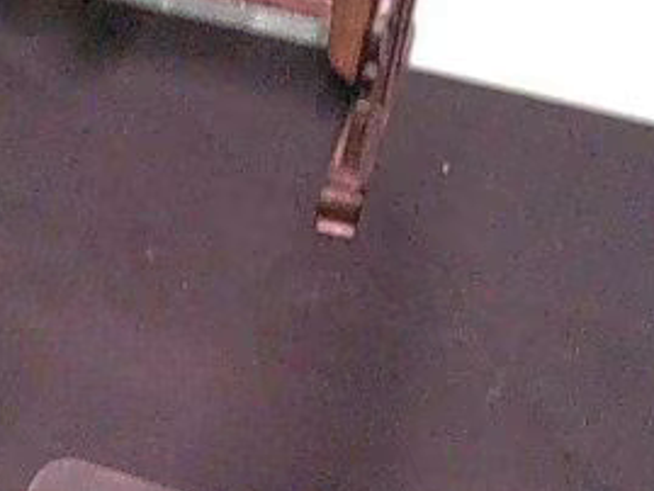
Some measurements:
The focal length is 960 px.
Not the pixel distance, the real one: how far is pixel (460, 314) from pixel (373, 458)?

6.3 cm

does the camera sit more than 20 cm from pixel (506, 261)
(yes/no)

yes

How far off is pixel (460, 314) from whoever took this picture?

31.3 cm

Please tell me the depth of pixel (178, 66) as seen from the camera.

38.7 cm

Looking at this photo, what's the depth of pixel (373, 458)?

27.2 cm

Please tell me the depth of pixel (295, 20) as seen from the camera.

40.3 cm

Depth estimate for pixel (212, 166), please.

35.1 cm

